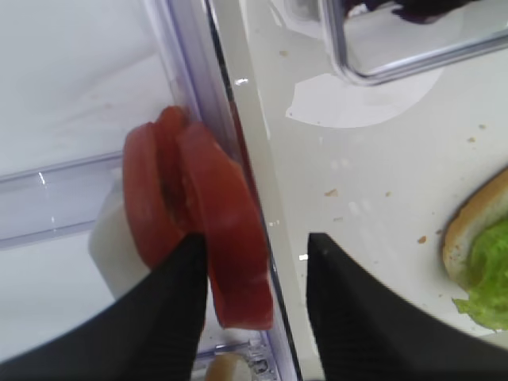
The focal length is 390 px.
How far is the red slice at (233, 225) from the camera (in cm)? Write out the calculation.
Physical size: about 1.5 cm
Endpoints: (204, 232), (259, 219)
Size in the image = sqrt((259 - 204)^2 + (232 - 219)^2) = 57 px
Distance = focal length * physical size / size in the image = 390 * 1.5 / 57 = 10.3 cm
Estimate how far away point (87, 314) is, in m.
0.209
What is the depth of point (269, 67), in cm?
14.8
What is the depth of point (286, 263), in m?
0.198
